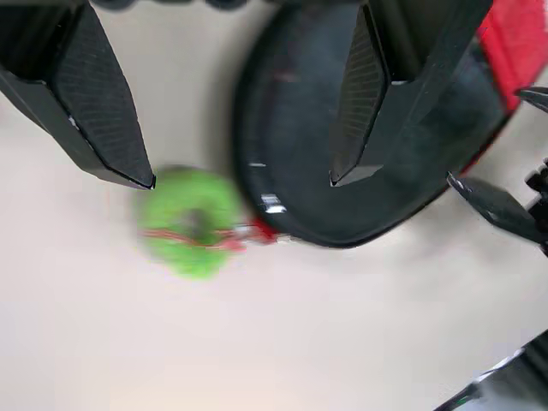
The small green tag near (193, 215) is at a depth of 193mm.
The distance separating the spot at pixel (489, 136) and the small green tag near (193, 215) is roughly 222mm.
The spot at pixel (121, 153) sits 85mm from the camera.
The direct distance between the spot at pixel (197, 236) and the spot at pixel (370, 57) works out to 160mm.
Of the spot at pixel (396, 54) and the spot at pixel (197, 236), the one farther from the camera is the spot at pixel (197, 236).
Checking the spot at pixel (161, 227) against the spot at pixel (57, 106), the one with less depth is the spot at pixel (57, 106).
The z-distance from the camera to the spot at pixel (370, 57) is 66mm.
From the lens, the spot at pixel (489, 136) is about 250mm away.
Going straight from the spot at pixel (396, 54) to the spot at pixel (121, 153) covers 67mm.
